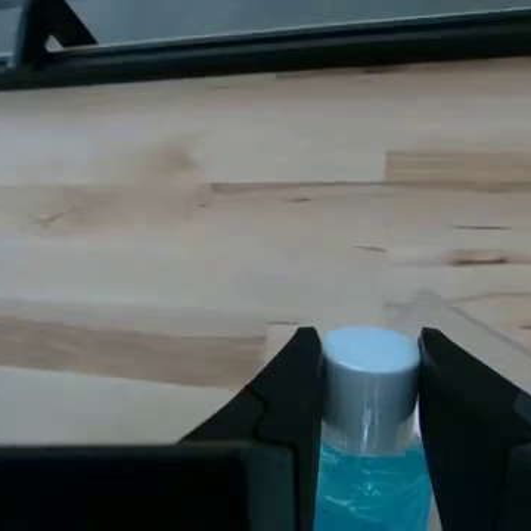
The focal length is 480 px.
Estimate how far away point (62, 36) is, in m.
0.391
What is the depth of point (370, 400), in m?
0.092
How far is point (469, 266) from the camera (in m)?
0.259
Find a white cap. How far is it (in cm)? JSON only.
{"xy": [370, 354], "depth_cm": 9.7}
